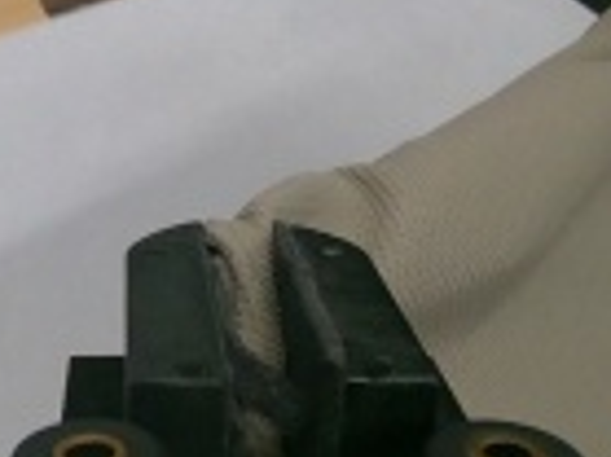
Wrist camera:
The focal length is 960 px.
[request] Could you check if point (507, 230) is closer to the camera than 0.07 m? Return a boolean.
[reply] false
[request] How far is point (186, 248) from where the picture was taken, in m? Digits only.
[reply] 0.109
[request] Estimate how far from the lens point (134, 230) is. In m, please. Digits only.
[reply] 0.296
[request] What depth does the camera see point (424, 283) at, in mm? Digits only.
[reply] 141
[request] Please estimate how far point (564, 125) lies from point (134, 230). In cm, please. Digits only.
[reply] 15.4
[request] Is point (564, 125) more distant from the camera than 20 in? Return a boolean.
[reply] false
